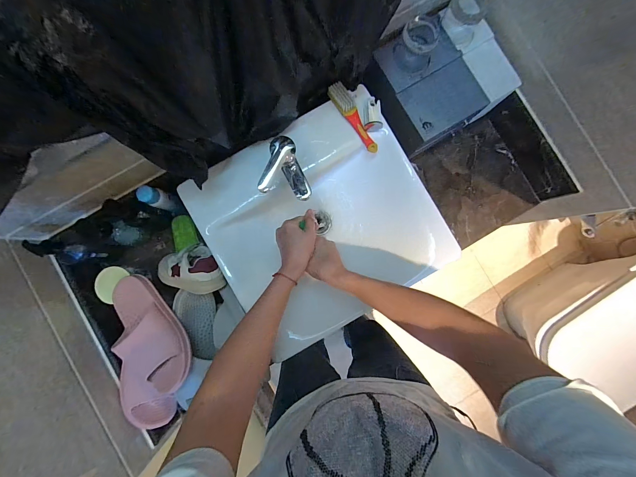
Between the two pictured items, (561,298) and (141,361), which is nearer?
(141,361)

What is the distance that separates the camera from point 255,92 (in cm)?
41.1

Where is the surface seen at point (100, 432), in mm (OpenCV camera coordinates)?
(-382, 341, 486)

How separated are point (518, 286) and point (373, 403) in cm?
132.5

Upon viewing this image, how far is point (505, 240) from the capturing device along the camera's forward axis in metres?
1.290

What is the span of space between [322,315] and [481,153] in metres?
0.563

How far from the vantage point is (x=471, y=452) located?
0.218 meters

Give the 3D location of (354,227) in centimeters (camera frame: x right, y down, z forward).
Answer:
(8.6, -2.6, 65.1)

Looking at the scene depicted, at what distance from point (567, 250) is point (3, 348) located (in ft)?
6.204

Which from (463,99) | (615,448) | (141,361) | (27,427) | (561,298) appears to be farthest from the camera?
(561,298)

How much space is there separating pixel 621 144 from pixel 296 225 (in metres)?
0.600

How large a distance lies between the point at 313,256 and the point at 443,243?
27.9cm

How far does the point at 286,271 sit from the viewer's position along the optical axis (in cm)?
46.0

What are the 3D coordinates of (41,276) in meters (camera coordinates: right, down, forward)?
(-0.527, 0.073, 0.528)

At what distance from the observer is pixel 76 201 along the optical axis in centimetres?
52.5

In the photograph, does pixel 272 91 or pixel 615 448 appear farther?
pixel 272 91

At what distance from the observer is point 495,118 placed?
67.0 cm

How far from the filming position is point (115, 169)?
1.656 feet

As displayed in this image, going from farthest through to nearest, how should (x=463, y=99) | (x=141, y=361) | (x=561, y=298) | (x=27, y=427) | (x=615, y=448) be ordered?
(x=561, y=298)
(x=463, y=99)
(x=141, y=361)
(x=27, y=427)
(x=615, y=448)

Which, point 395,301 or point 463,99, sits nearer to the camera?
point 395,301

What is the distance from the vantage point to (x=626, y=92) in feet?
1.488

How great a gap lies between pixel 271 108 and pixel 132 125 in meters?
0.212

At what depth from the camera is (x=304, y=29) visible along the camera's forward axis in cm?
36.7
